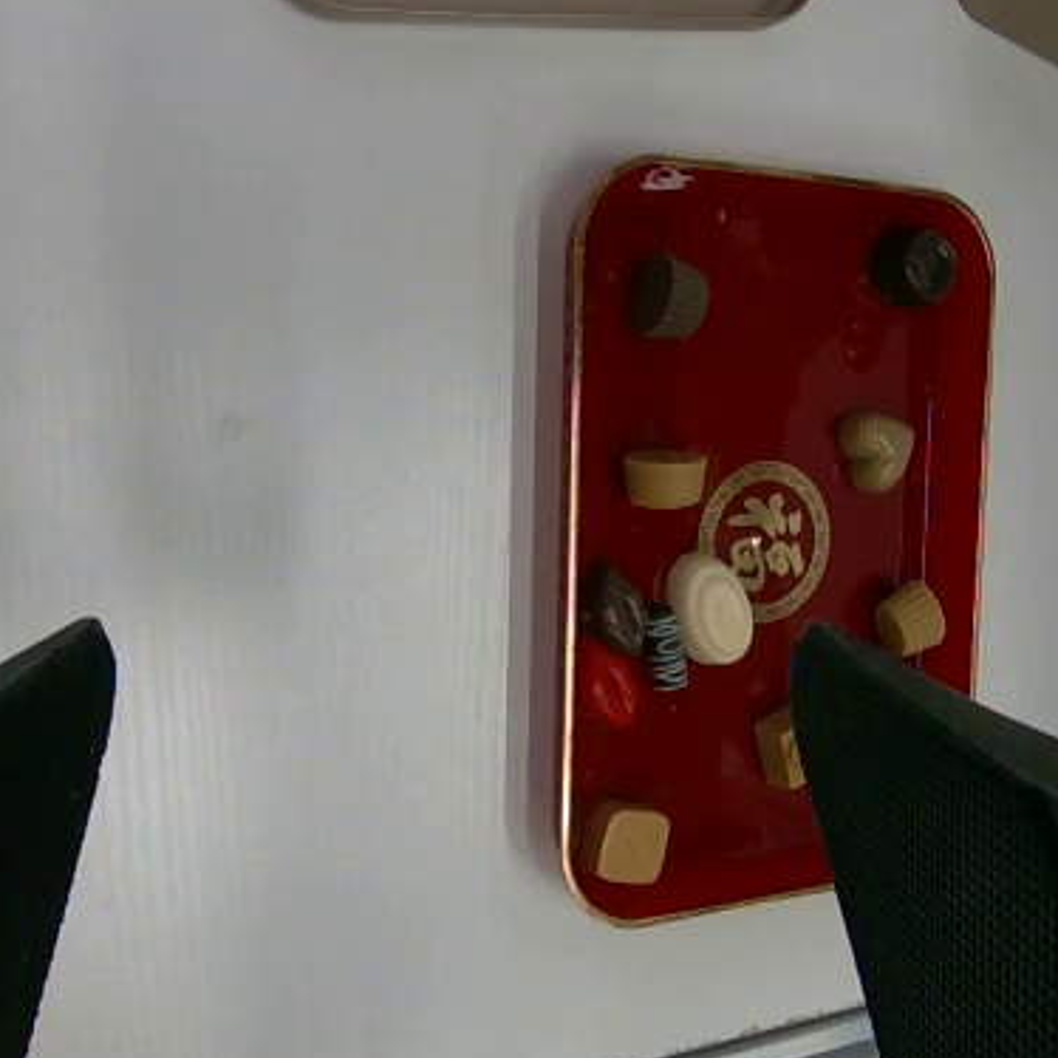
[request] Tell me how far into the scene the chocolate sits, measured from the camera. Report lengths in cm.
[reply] Approx. 35.8 centimeters
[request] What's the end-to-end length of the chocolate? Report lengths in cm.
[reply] Approx. 3.8 centimeters
